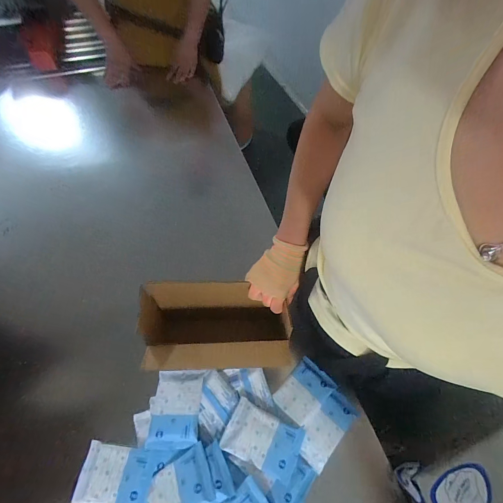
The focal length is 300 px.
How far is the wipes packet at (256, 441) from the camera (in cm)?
53.4
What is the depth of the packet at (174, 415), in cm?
54.8
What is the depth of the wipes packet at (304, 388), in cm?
59.0
